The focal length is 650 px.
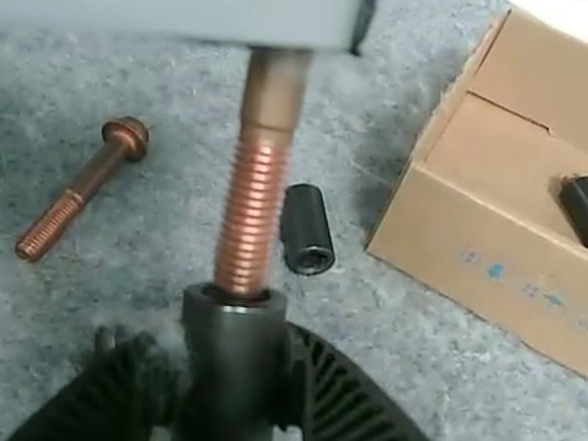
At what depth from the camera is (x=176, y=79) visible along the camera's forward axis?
311 mm

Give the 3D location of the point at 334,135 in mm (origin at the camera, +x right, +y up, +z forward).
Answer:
(19, 41, 314)

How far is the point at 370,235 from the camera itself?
276mm

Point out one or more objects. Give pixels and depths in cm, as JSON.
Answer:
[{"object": "black sleeve", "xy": [224, 425], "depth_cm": 11.5}, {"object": "loose sleeve", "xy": [308, 229], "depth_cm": 25.1}]

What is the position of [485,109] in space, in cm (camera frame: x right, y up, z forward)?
(10.3, 6.0, 35.9)

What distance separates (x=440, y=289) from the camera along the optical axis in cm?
26.5

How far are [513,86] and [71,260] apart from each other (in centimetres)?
24.8

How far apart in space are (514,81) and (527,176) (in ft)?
0.186

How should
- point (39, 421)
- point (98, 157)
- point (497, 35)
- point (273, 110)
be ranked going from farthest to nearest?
1. point (497, 35)
2. point (98, 157)
3. point (273, 110)
4. point (39, 421)

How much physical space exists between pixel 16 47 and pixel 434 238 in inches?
8.11

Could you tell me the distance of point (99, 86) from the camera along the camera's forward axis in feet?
0.964

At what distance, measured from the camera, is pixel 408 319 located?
0.251 metres

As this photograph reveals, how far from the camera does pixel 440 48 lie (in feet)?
1.290

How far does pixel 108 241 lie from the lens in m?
0.238

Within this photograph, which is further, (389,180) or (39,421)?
(389,180)

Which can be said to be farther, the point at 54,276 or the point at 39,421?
the point at 54,276

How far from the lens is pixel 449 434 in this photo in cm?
22.3

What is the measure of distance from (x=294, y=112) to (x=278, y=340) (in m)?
0.041
